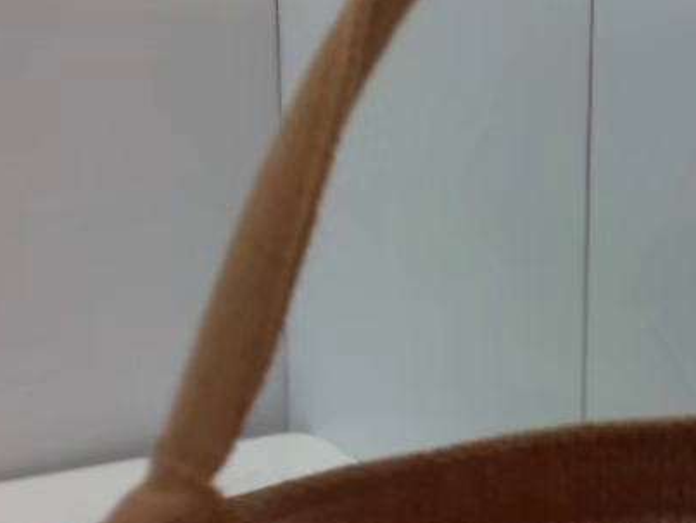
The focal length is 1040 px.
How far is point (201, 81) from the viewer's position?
0.834 metres

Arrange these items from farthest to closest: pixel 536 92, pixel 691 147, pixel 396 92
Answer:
pixel 396 92 → pixel 536 92 → pixel 691 147

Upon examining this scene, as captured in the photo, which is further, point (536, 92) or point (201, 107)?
point (201, 107)

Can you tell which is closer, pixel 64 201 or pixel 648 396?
pixel 648 396

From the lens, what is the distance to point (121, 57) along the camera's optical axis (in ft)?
2.628

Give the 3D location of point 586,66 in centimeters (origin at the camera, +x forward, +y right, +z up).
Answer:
(54.3, 12.4, 10.2)

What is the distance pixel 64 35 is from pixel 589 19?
0.410 metres

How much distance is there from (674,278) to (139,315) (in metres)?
0.466

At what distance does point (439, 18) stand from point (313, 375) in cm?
34.9

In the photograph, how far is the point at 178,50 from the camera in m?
0.822

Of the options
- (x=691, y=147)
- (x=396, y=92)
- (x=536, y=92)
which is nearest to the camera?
(x=691, y=147)

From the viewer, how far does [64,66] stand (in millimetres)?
781

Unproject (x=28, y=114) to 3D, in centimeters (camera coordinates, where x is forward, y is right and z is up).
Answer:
(77.2, -22.9, 10.6)

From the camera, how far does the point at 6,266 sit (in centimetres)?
77.8

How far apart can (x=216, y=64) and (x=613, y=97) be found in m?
0.400

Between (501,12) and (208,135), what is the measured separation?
0.313 metres

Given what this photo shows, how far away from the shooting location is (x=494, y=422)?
2.123ft

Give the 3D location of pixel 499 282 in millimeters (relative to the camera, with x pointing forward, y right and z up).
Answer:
(628, 92, -13)

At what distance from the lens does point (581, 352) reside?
0.565 meters

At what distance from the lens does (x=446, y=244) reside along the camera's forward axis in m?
0.678

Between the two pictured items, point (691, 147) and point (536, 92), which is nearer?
point (691, 147)

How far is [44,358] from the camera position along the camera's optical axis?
0.799m

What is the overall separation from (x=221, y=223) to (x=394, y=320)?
0.186 meters
